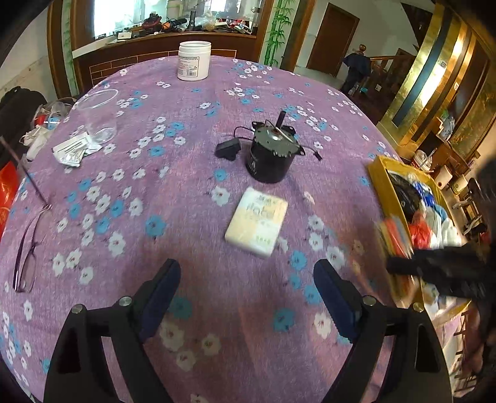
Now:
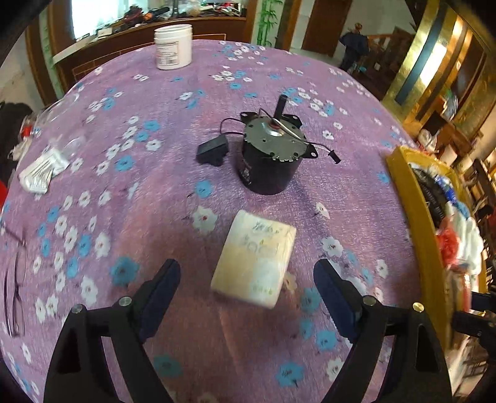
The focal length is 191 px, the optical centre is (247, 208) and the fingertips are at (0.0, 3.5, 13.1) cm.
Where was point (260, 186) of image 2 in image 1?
[263, 175]
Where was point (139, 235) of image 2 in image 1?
[168, 201]
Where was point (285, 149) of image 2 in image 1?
[283, 148]
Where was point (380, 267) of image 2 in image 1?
[357, 246]
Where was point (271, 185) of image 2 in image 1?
[270, 175]
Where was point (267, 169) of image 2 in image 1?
[268, 162]
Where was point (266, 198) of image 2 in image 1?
[267, 185]
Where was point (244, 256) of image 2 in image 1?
[250, 215]
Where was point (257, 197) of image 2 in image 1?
[260, 184]
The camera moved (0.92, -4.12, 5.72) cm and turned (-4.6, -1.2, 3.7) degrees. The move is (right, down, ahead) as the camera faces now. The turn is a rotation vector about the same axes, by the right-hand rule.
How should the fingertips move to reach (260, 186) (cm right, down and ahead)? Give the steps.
Match in image 1: (263, 175)
Lens distortion: small
Without the rotation = (263, 175) rotated by (4.6, 1.2, -3.7) degrees = (265, 158)
Disparity in y = 158 - 186 = -28 px
Pixels from centre = 158 - 208 = -50 px
Depth = (focal length * move down - pixels from centre * move ahead) / disparity = (191 * (-4.12) - (-50) * 5.72) / (-28) = (-786.92 - (-286)) / (-28) = -500.92 / (-28) = 17.9 cm
Right of the camera = (x - centre x) * depth / focal length = (260 - 247) * 17.9 / 191 = 1.2 cm
Down from the camera = (y - centre y) * depth / focal length = (186 - 208) * 17.9 / 191 = -2.1 cm
From the fingertips = (right, down, depth) - fingertips = (1.2, -2.1, 17.9) - (0.0, 3.5, 13.1) = (1.2, -5.6, 4.8) cm
Between the fingers? no
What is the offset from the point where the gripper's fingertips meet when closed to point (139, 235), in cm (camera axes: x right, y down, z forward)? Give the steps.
Match in image 1: (168, 201)
Lens distortion: too large to triangulate
Depth ≈ 14.8 cm
Right of the camera ≈ -9.6 cm
Down from the camera ≈ 2.3 cm
From the fingertips = (right, down, depth) - fingertips = (-9.6, 2.3, 14.8) - (0.0, 3.5, 13.1) = (-9.6, -1.2, 1.7) cm
Between the fingers? no
